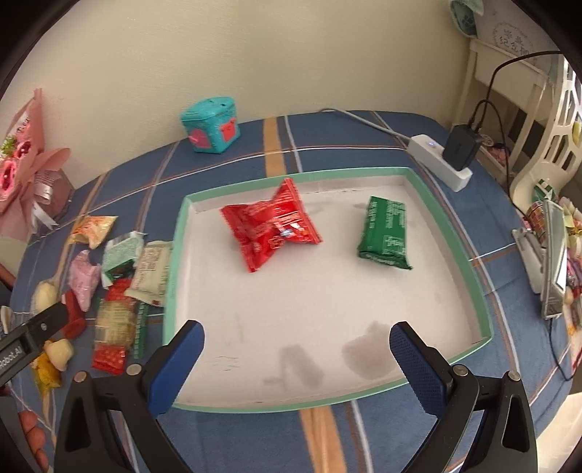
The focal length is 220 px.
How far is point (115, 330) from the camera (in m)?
0.163
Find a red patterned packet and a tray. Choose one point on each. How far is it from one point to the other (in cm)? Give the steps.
Red patterned packet: pixel (261, 225), depth: about 19.3 cm
Tray: pixel (298, 332), depth: about 18.5 cm
Gap across the image: about 9.8 cm
Depth gap = 19.3 - 18.5 = 0.8 cm
Distance = sqrt(gap across the image^2 + depth gap^2) = sqrt(9.8^2 + 0.8^2) = 9.8 cm
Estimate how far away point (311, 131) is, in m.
0.351
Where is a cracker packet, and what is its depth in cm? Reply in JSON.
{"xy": [150, 278], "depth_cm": 20.2}
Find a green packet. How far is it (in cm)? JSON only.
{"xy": [382, 243], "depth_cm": 19.6}
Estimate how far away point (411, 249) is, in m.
0.220
